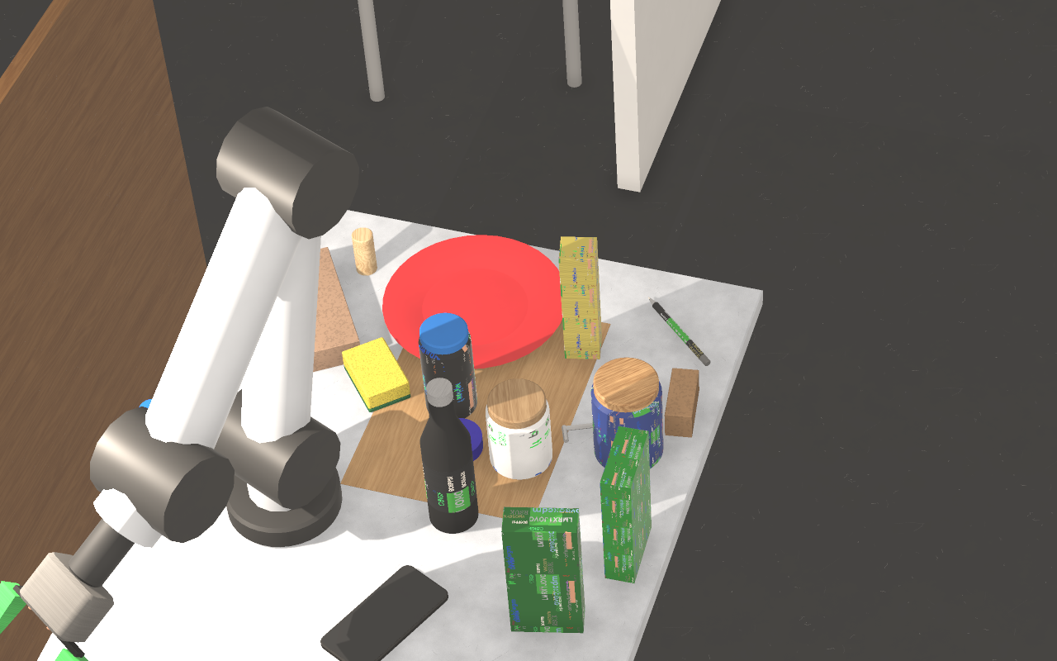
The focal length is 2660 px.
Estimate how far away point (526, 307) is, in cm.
344.7
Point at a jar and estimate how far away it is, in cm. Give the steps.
Position in the image: (627, 405)
Edge pixels: (592, 414), (661, 412)
Span in pixels = √((661 − 592)² + (414 − 412)²) = 69 px
Actual span ≈ 8.3 cm
Distance = focal length × actual span / span in pixels = 2660 × 8.3 / 69 = 320.0 cm
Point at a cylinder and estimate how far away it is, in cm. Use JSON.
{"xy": [364, 251], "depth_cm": 347.4}
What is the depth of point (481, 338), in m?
3.41
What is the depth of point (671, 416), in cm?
326.3
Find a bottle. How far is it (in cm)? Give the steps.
Position in the image: (447, 463)
Edge pixels: (422, 458), (471, 452)
Span in pixels = √((471 − 422)² + (458 − 452)²) = 49 px
Actual span ≈ 5.8 cm
Distance = focal length × actual span / span in pixels = 2660 × 5.8 / 49 = 314.9 cm
